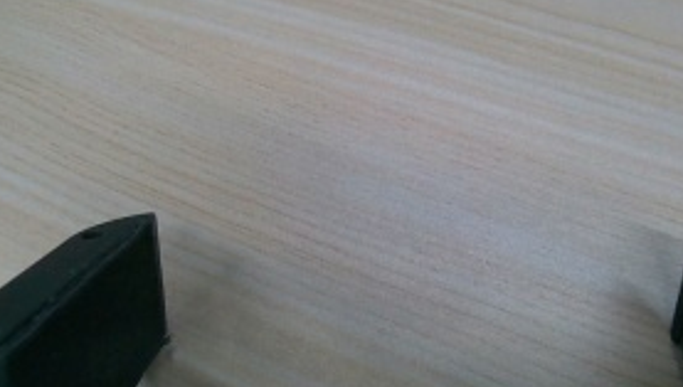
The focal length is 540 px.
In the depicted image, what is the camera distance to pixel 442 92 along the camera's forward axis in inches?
4.81

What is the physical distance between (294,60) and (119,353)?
0.258ft

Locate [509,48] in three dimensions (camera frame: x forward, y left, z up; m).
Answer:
(0.127, -0.040, 0.035)

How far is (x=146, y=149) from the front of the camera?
0.12m

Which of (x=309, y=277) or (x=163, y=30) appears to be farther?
(x=163, y=30)

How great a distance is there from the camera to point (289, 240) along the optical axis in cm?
10.8

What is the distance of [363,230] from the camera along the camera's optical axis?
108mm

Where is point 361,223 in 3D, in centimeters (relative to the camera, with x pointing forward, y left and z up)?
(10.9, -0.4, -0.6)

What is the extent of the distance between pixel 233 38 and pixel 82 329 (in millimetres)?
86

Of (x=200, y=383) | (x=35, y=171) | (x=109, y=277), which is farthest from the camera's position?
(x=35, y=171)

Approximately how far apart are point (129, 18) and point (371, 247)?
0.09 m

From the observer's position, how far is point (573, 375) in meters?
0.10

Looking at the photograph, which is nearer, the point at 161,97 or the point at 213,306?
the point at 213,306

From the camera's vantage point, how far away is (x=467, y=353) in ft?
0.32

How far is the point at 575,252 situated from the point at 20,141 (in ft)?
0.40

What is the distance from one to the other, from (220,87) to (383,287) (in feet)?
0.20

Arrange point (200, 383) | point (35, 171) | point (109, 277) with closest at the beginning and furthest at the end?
point (109, 277) → point (200, 383) → point (35, 171)

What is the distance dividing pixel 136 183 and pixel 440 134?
6.6 centimetres

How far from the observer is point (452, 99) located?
12.1 centimetres

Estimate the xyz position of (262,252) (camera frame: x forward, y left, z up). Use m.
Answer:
(0.108, 0.016, -0.012)

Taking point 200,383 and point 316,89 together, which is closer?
point 200,383

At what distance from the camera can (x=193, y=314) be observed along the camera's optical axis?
0.337 feet

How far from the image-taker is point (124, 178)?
11.6 cm
